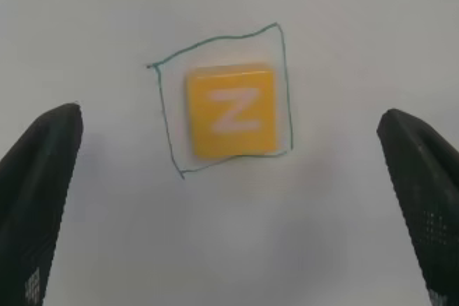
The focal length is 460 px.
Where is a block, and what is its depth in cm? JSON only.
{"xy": [230, 90], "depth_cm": 16.0}
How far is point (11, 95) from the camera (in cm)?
16.9
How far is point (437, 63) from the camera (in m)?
0.170
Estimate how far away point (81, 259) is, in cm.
19.4
